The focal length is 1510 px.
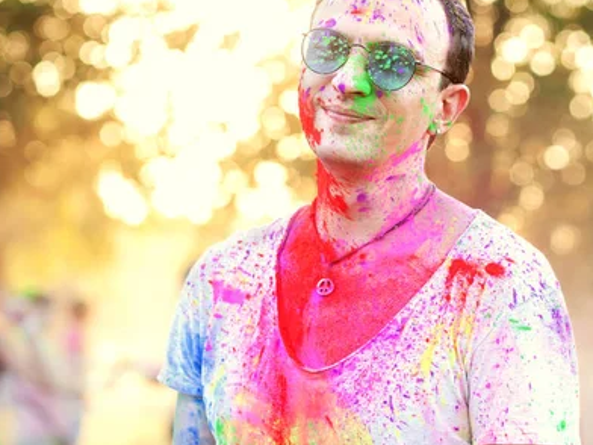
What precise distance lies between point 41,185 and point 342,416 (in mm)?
19824

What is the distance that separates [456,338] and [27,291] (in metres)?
8.74

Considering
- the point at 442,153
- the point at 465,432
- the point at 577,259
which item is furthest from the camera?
the point at 577,259

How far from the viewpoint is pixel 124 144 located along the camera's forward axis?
1969 cm

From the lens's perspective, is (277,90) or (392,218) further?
(277,90)

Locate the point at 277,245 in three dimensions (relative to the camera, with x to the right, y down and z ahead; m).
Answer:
(-0.03, 0.04, 2.60)

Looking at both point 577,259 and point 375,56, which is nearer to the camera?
point 375,56

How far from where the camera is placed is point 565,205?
19071 mm

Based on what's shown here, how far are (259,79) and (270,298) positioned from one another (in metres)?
15.3

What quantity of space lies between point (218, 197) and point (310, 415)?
16071mm

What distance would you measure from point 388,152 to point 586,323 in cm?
2269

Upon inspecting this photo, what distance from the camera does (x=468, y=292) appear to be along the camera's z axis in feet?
7.67

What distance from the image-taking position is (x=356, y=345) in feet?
7.79

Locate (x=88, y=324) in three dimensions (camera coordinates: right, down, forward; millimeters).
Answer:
(-1774, 871, 12815)

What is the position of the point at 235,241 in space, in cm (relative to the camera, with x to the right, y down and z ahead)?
(-11, 3, 265)

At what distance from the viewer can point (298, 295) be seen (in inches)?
98.2

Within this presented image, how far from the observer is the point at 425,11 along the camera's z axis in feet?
8.19

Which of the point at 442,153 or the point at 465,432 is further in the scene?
the point at 442,153

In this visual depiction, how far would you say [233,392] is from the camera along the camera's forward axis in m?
2.44

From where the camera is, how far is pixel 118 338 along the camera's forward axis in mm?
67942

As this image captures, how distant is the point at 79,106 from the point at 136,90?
1.25 metres

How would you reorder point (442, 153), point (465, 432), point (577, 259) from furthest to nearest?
point (577, 259) > point (442, 153) > point (465, 432)

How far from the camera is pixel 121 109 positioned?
1976cm
